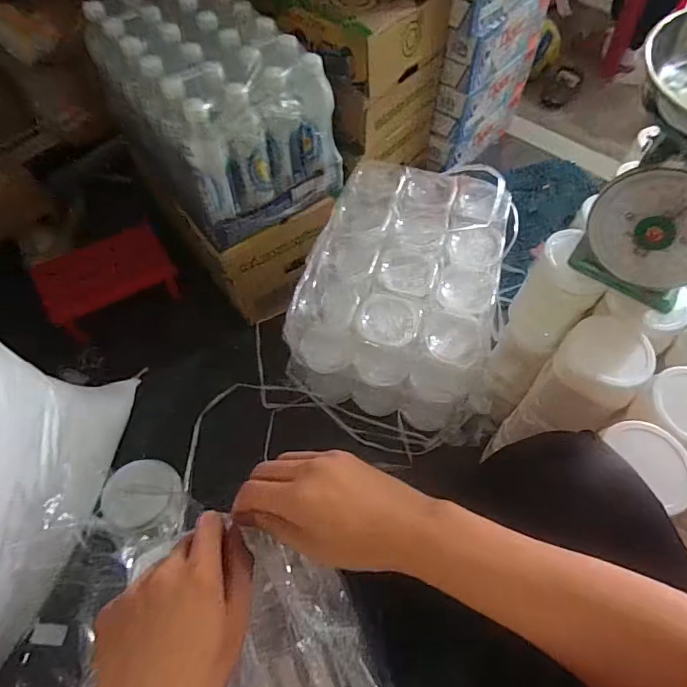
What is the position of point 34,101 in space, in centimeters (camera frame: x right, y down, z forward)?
(-64.6, -51.0, 106.0)

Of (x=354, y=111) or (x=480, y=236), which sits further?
(x=354, y=111)

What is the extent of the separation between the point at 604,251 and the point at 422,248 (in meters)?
0.294

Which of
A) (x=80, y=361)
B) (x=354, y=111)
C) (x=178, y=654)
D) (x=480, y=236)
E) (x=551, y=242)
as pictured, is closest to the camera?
(x=178, y=654)

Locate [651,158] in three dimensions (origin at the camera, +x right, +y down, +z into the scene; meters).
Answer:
(0.314, -0.188, 0.457)

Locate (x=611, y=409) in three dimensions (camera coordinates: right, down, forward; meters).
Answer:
(0.299, 0.073, 0.502)

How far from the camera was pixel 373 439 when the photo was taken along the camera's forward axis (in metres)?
0.877

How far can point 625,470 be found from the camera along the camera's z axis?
14.66 inches

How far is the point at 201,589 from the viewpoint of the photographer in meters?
0.315

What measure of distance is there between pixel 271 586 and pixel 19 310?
998 mm

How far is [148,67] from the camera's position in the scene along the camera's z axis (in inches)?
28.68

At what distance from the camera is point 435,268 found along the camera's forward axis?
73.5cm

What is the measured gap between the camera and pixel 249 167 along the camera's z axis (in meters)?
0.759

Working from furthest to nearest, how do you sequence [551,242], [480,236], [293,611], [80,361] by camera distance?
[80,361] > [480,236] > [551,242] > [293,611]

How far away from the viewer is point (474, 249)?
29.93 inches

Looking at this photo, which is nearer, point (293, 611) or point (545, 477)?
point (293, 611)

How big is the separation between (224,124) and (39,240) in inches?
25.10

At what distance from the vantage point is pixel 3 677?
2.167 ft

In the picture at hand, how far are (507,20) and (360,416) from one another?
0.900 metres

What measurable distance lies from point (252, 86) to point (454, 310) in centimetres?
43.6

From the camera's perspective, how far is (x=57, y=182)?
3.653 ft

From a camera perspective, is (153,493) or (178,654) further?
(153,493)

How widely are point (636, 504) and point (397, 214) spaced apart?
1.887ft
